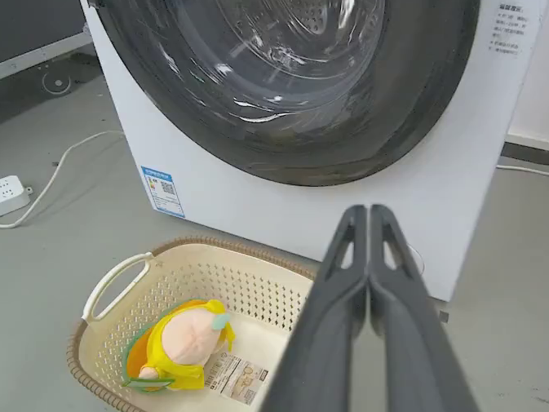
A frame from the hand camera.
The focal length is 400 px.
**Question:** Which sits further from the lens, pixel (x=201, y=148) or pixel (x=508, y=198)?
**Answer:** Probably pixel (x=508, y=198).

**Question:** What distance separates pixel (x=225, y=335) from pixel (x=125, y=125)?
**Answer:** That's roughly 399 millimetres.

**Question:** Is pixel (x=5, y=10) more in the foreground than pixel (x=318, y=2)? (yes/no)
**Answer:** no

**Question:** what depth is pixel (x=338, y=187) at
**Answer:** Roughly 582 millimetres.

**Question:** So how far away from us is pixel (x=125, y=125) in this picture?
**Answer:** The camera is 735 millimetres from pixel (x=125, y=125).

